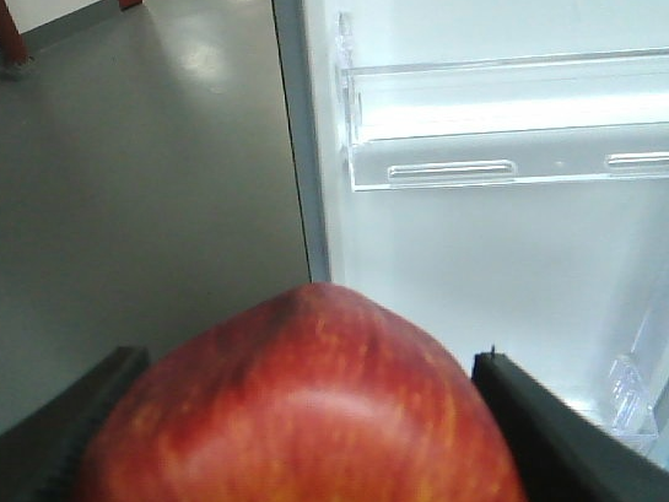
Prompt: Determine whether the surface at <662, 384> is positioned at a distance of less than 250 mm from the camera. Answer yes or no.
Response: no

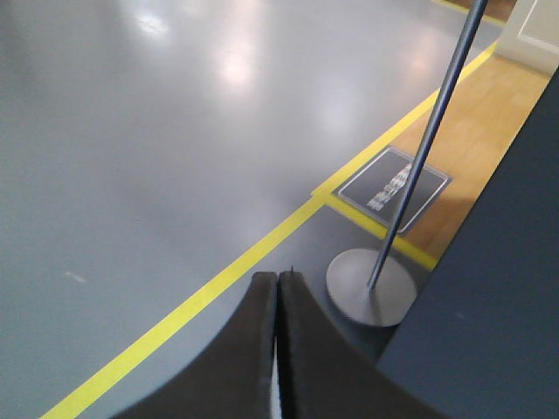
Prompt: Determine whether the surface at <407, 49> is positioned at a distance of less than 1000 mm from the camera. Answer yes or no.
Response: no

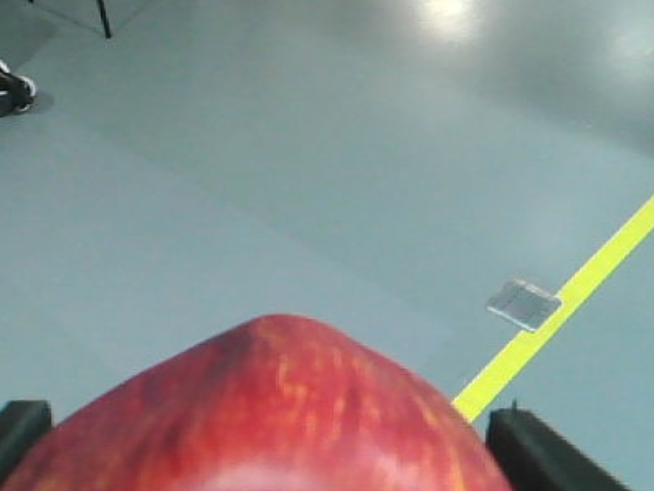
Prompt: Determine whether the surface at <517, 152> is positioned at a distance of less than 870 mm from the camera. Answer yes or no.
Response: no

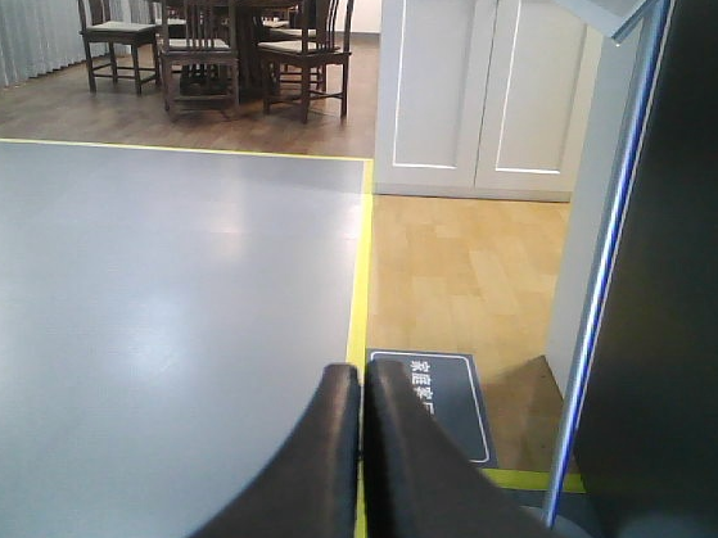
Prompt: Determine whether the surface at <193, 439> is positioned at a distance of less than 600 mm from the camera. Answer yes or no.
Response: no

